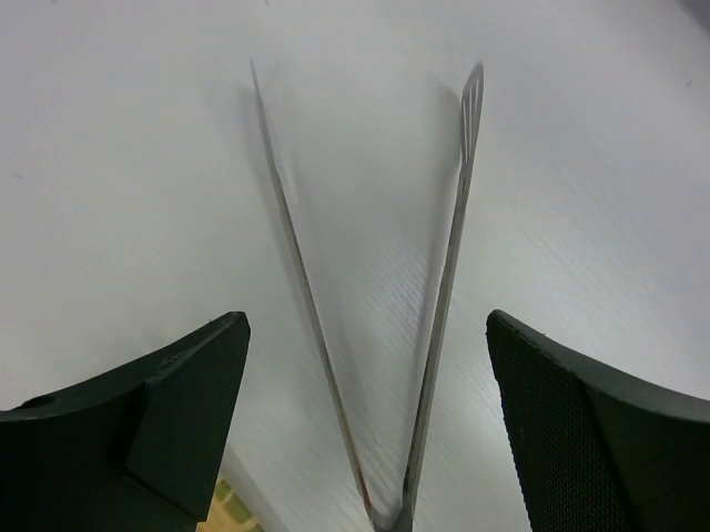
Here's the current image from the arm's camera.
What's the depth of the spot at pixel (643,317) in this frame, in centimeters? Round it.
27 centimeters
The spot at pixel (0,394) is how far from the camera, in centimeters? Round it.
23 centimeters
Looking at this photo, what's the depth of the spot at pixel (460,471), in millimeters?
248 millimeters
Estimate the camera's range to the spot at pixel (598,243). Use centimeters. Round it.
28 centimeters
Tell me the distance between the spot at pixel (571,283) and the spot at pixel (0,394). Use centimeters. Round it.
34 centimeters
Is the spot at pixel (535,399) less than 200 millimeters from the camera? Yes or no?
Yes
